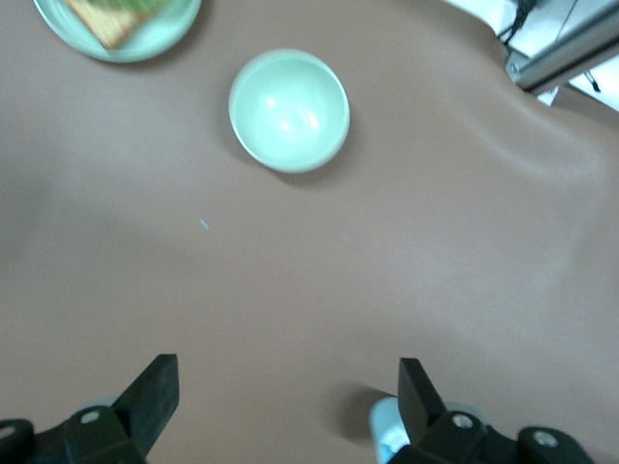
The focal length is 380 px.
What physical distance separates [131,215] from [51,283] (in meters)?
0.128

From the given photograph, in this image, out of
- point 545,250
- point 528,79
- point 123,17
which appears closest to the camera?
point 123,17

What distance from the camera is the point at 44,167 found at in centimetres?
45.7

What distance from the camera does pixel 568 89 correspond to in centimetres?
50.2

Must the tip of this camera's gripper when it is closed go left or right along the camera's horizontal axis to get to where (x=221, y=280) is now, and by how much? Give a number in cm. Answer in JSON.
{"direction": "left", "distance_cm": 10.5}

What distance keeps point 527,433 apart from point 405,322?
40.1 cm

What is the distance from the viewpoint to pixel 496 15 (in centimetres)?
48.0

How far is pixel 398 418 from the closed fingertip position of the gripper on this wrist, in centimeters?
34.0

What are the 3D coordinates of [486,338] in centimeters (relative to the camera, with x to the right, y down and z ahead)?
(23.3, 13.8, 50.0)

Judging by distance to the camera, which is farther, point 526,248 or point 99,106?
point 526,248

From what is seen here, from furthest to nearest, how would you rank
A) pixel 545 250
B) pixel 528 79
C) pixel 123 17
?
pixel 545 250 > pixel 528 79 > pixel 123 17

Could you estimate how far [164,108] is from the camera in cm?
46.6

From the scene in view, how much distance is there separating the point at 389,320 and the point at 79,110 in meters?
0.471

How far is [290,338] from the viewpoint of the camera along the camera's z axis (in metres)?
0.481

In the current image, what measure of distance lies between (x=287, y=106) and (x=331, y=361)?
328mm

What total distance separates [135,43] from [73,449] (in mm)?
487

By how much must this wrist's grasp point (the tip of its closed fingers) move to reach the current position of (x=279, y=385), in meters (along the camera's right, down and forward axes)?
(-0.033, 0.130, 0.317)

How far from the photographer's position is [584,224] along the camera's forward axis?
50.7cm

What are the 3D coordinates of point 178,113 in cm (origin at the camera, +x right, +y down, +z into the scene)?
(-16.8, -15.4, 46.8)

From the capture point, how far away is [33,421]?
458 millimetres

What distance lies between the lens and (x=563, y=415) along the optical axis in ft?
1.672

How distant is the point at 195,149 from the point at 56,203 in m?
0.183

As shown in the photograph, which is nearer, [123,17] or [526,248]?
[123,17]

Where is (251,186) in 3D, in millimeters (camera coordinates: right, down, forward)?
(-77, -63, 475)

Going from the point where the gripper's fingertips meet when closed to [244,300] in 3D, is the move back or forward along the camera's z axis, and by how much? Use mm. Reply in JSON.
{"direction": "forward", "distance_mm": 312}

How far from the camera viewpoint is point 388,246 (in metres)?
0.489

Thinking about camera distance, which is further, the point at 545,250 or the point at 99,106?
the point at 545,250
